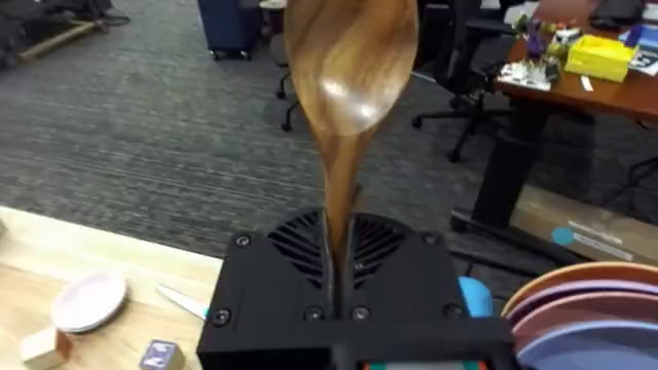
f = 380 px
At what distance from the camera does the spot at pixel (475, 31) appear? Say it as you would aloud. One hundred eighty-six centimetres
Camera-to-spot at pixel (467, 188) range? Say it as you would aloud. Two hundred nine centimetres
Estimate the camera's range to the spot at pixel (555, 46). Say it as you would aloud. One hundred thirty-one centimetres
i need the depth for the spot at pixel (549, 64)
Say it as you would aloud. One hundred twenty-two centimetres
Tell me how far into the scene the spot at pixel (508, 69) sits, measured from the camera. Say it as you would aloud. One hundred twenty-nine centimetres
